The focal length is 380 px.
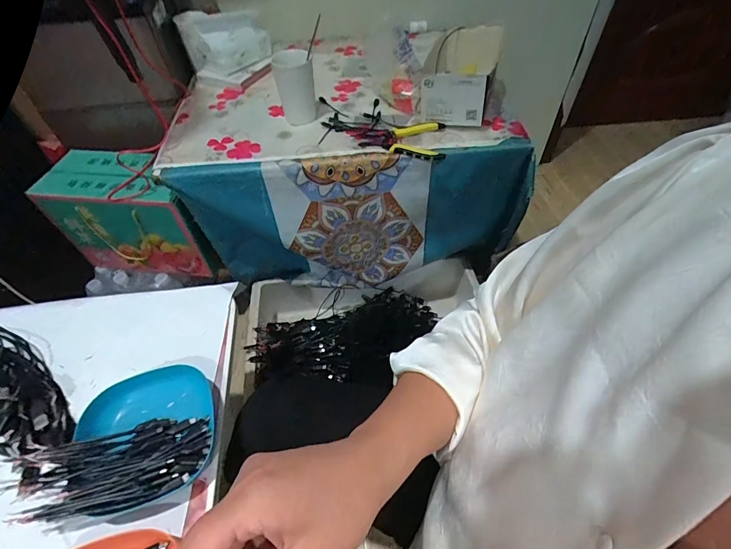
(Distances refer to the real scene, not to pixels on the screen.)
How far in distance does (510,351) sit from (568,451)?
0.276ft

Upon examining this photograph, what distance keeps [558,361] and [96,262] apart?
1040 millimetres

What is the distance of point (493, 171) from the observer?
0.749 metres

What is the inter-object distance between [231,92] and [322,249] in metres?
0.406

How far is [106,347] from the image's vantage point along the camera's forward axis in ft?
1.616

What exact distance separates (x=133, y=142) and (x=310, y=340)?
69.2 centimetres

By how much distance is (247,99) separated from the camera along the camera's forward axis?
32.09 inches

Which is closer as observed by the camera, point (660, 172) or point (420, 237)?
point (660, 172)

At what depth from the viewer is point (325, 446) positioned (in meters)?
0.257

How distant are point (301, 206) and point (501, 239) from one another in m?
0.481

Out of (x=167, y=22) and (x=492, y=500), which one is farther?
(x=167, y=22)

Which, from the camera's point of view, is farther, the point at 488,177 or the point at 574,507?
the point at 488,177

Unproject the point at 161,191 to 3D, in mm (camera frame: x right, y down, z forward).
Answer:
(-400, -163, 744)

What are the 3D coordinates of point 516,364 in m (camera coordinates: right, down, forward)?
(0.111, 0.066, 0.279)

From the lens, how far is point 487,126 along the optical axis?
771 millimetres

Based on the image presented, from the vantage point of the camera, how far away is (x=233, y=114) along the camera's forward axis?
2.636 ft

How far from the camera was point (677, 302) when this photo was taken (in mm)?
195

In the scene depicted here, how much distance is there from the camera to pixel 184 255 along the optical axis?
0.865 m

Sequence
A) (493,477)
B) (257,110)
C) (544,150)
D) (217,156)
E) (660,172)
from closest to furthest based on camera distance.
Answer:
(660,172), (493,477), (217,156), (257,110), (544,150)

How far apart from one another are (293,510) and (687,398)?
19.8 cm

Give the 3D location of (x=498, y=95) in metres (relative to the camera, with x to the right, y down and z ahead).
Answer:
(0.312, -0.419, 0.889)

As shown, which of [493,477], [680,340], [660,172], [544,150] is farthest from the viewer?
[544,150]

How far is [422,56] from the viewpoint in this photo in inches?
39.52
